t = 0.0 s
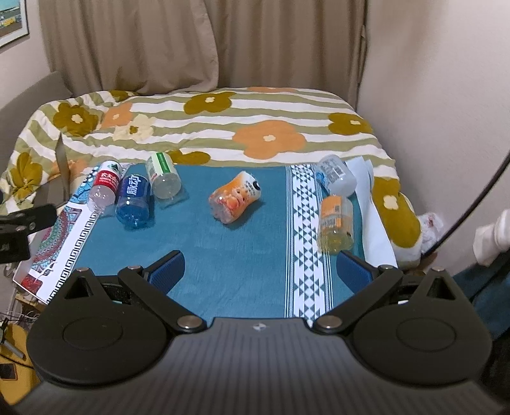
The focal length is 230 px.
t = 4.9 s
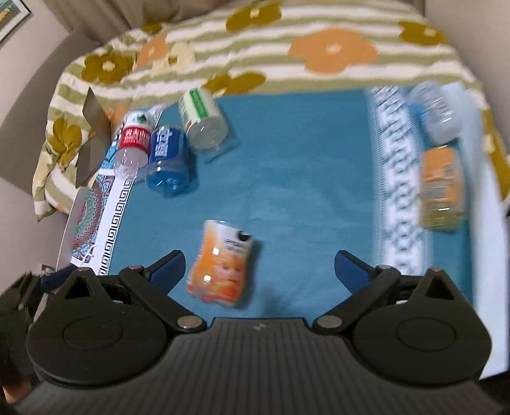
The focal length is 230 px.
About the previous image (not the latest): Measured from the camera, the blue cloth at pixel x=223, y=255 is 372mm away.
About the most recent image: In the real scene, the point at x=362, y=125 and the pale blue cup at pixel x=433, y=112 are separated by 108mm, point to point.
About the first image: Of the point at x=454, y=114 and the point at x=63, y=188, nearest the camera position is the point at x=454, y=114.
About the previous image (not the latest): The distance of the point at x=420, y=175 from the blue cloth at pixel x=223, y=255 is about 858mm.
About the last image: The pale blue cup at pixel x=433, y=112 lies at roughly 227mm from the camera.
